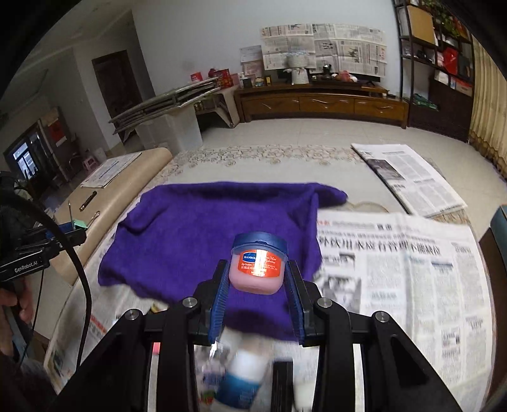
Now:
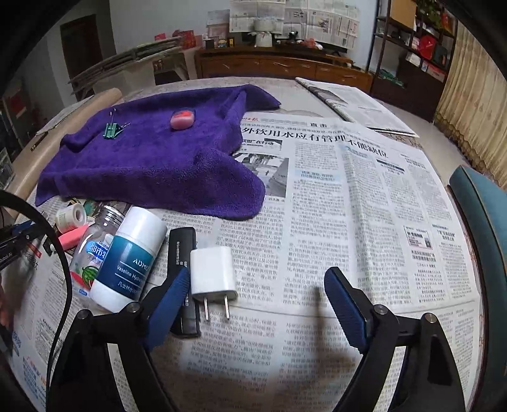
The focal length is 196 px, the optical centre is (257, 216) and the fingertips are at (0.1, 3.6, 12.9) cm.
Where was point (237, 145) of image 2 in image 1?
[318, 267]
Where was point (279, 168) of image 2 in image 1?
[354, 293]
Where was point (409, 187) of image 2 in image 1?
[454, 285]
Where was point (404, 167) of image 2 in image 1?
[452, 260]
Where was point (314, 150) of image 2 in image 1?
[382, 265]
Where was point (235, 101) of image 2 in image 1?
[310, 209]
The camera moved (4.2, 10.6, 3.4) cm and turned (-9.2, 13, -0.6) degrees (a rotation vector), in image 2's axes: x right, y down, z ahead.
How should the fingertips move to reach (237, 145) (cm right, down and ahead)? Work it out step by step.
In image 1: (318, 267)
Lens distortion: too large to triangulate
Depth ≈ 20.4 cm
Right of the camera ≈ -2.2 cm
Down from the camera ≈ -7.8 cm
Offset = (right, down, depth) − fingertips = (-2.2, -7.8, 20.4) − (0.1, 3.6, 12.9) = (-2.3, -11.4, 7.5) cm
Would the fingertips close on that exact spot? no
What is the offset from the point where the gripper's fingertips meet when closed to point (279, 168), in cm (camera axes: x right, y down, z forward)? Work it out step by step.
In image 1: (354, 293)
Lens distortion: too large to triangulate
Depth ≈ 19.5 cm
Right of the camera = (x − centre x) × depth ÷ focal length = (279 − 257) × 19.5 ÷ 196 = 2.2 cm
Down from the camera = (y − centre y) × depth ÷ focal length = (168 − 216) × 19.5 ÷ 196 = -4.8 cm
Offset = (right, down, depth) − fingertips = (2.2, -4.8, 19.5) − (0.1, 3.6, 12.9) = (2.1, -8.4, 6.6) cm
Would the fingertips close on that exact spot? no
